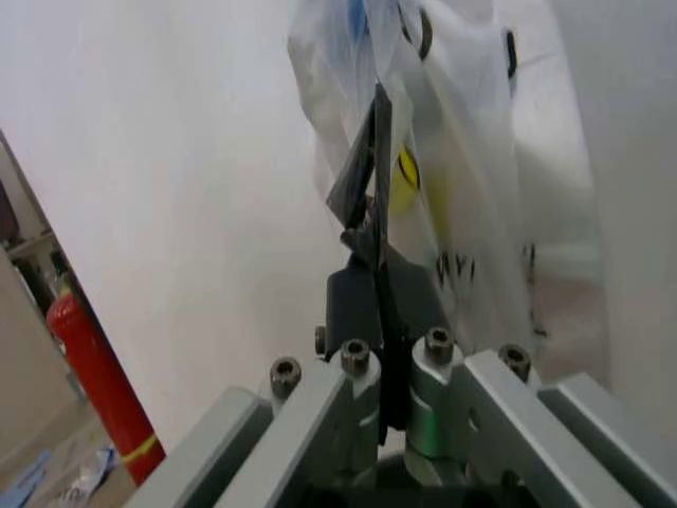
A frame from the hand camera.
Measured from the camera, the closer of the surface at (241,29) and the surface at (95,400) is the surface at (241,29).
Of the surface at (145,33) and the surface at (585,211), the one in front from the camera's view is the surface at (585,211).
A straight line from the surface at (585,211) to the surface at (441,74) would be 6.0 inches long.
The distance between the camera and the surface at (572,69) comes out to 12.4 inches.
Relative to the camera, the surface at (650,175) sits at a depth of 12.5 inches.
